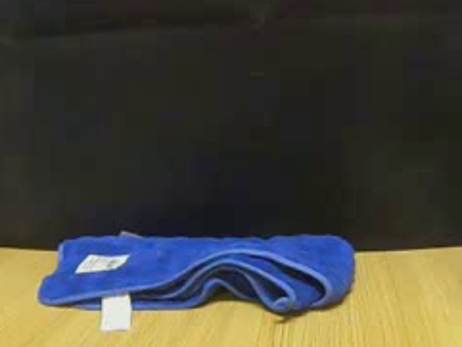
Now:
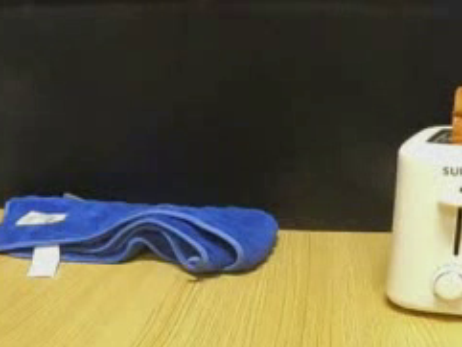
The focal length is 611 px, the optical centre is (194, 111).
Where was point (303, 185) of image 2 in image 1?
[377, 204]
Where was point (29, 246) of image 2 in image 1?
[96, 296]
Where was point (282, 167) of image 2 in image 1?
[354, 188]
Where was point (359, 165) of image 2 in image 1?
[436, 180]
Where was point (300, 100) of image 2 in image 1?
[373, 118]
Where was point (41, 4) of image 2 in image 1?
[80, 32]
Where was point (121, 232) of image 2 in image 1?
[196, 275]
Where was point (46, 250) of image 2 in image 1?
[116, 300]
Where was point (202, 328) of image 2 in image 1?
out of view
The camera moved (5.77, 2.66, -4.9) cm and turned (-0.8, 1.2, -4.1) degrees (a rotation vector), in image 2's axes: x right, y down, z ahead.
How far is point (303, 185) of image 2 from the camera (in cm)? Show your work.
Match in image 1: (377, 204)
Lens distortion: too large to triangulate
Depth by eye ≈ 70.4 cm
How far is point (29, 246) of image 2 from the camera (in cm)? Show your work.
Match in image 1: (96, 296)
Lens distortion: too large to triangulate
Depth by eye ≈ 66.8 cm
